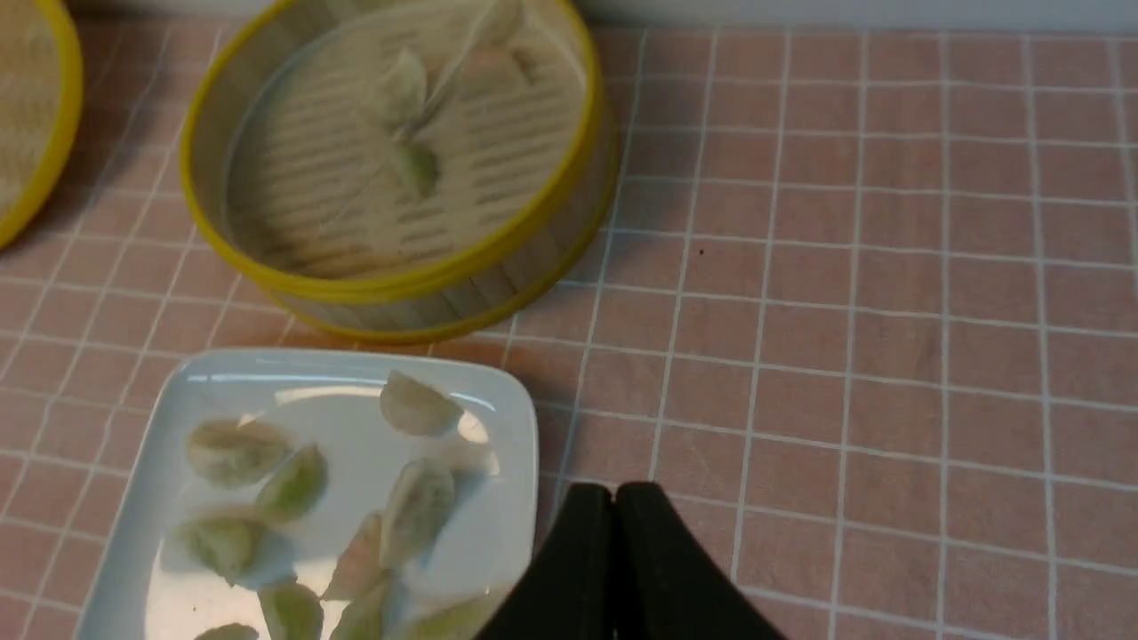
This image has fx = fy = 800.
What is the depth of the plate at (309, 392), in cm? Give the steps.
True size ≈ 13.5 cm
Opposite edges: (307, 350), (307, 586)
Size in pixels = 586 − 350 = 236 px
Distance = focal length × true size ÷ size in pixels = 800 × 13.5 ÷ 236 = 45.8 cm
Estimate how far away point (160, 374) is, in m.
0.52
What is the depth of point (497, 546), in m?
0.42
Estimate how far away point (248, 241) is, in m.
0.49
